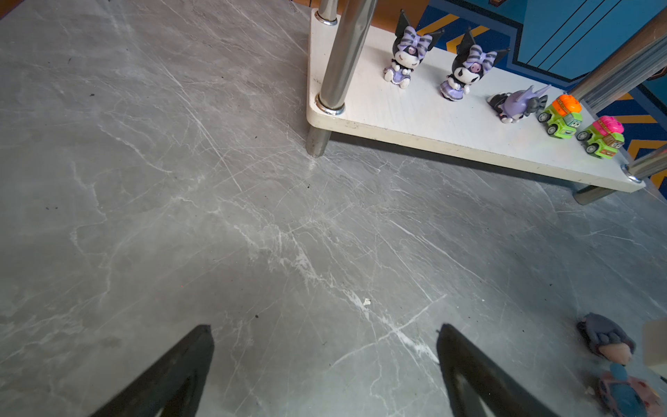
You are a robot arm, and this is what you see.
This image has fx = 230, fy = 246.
distance from camera to the point at <490, 42> ... 0.557 m.
farther target (the point at <104, 308>, the point at <57, 118>) ... The point at <57, 118>.
shallower of the point at <109, 283> and the point at <91, 41> ... The point at <109, 283>.
Euclidean the point at <573, 337>–the point at <57, 118> ... 0.571 m.
the point at <584, 320> depth estimate ... 0.266 m.
